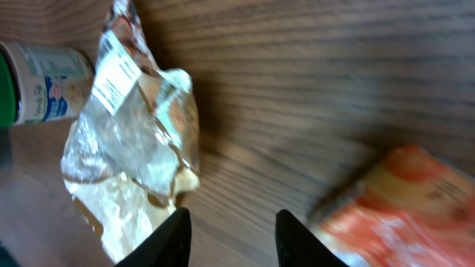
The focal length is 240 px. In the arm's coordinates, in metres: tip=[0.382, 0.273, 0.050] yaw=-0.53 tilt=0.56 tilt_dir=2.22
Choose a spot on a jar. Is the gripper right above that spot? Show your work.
Jar: pixel (47, 76)
Spot straight below the gripper: (284, 172)
Gap right in the image ≈ -0.188 m
Gap up in the image ≈ 0.057 m
Image right, in the arm's axes = (cos(yaw), sin(yaw)) = (cos(-0.53), sin(-0.53)) = (0.863, -0.506)
Image up, in the arm's axes = (-sin(yaw), cos(yaw)) = (0.506, 0.863)
Move = gap right * image right + gap up * image up = -0.188 * (0.863, -0.506) + 0.057 * (0.506, 0.863) = (-0.133, 0.144) m
New position = tip + move = (0.382, 0.273) + (-0.133, 0.144) = (0.249, 0.417) m
Length of the move = sqrt((-0.133)^2 + 0.144^2) = 0.196 m
Lined up (within 0.02 m)? 0.196 >= 0.02, so no
